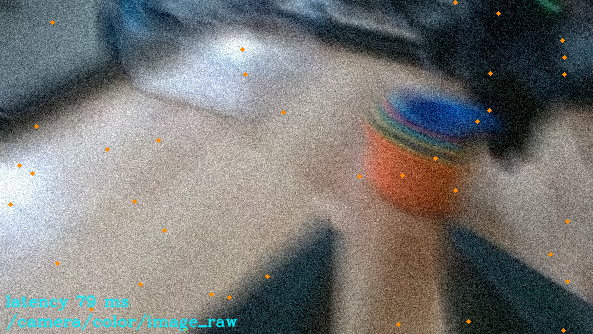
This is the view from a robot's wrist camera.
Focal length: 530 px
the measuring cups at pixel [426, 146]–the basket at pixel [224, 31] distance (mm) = 229
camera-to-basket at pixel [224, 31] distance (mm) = 499
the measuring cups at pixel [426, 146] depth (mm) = 380
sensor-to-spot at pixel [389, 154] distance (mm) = 407
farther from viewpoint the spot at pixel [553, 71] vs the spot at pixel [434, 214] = spot at pixel [434, 214]
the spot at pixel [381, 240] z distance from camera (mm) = 383
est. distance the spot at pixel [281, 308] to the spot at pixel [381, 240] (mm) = 322
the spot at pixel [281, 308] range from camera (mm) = 69
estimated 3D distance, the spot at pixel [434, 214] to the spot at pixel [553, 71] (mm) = 147
